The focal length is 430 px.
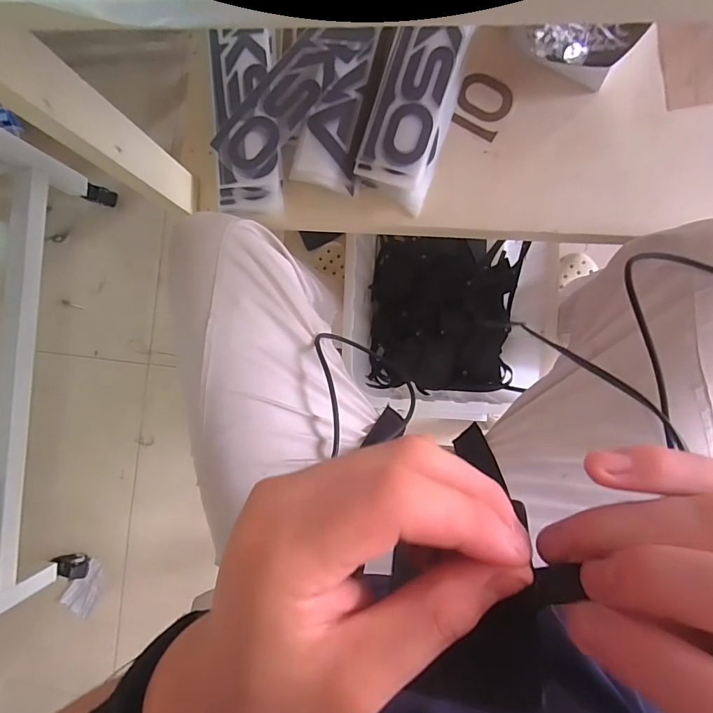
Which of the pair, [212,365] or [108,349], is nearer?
[212,365]

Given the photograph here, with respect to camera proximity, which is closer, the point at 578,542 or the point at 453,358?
the point at 578,542

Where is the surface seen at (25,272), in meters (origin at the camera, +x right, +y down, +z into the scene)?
(-0.617, -0.156, 0.809)

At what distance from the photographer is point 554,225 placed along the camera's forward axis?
0.510 meters

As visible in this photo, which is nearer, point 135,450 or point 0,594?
point 0,594

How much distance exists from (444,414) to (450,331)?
8.87 inches

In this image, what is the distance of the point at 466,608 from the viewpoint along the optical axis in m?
0.126

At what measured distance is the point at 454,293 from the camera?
31.75 inches

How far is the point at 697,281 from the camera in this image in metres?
0.364

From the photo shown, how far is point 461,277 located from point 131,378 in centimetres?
75.9

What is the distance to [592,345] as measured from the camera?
0.410 meters

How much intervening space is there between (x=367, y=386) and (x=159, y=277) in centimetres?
59.7

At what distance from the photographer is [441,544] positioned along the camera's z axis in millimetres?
119

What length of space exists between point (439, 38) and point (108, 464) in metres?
1.019

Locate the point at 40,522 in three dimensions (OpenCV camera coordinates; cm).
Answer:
(-67.3, 35.4, 92.3)

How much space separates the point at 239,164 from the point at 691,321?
1.620 ft

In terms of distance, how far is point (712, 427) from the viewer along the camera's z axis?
0.339m

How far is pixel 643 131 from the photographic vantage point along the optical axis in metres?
0.488

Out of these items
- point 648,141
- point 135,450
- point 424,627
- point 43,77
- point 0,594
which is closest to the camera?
point 424,627

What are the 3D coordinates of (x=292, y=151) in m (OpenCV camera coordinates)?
(-0.078, -0.249, 0.527)

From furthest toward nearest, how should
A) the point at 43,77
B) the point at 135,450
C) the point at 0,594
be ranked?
the point at 135,450, the point at 0,594, the point at 43,77

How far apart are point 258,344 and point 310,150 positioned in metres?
0.260

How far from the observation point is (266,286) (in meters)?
0.438
